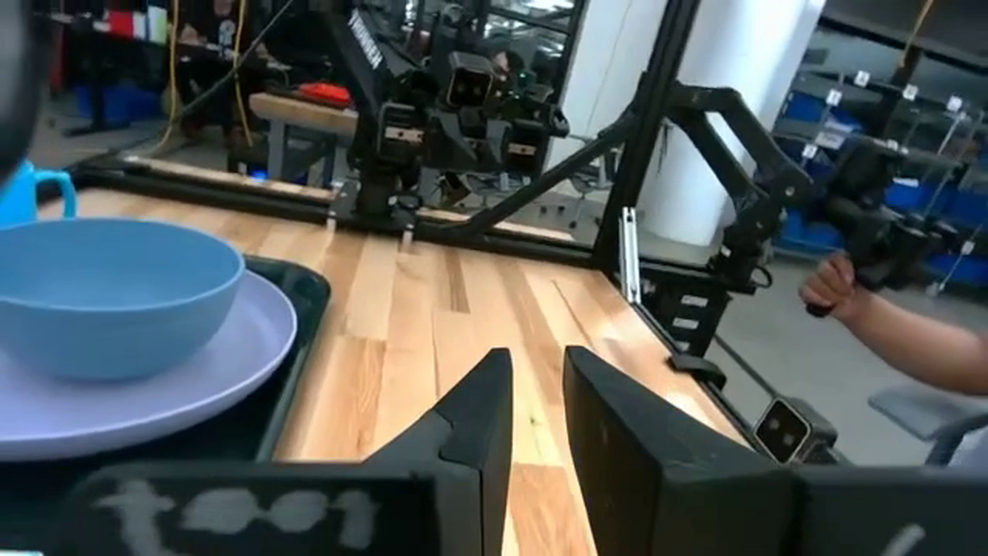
Operator: Are the gripper fingertips closer than 90 centimetres to the blue bowl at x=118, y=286? (Y/N)
Robot: Y
